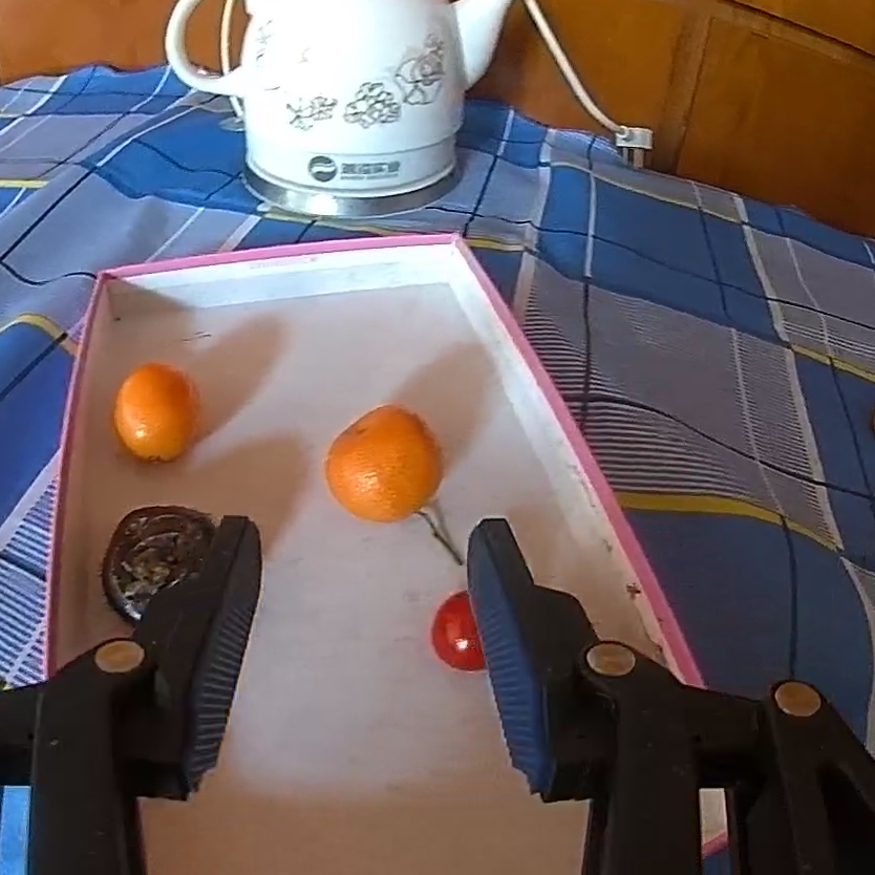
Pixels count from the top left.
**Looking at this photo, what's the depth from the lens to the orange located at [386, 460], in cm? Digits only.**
21.2

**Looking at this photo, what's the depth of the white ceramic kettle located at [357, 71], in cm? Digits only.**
34.2

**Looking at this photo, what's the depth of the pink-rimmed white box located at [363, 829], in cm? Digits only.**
15.0

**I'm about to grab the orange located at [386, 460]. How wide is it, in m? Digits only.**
0.039

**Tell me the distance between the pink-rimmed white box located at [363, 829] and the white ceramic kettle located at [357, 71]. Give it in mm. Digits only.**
357

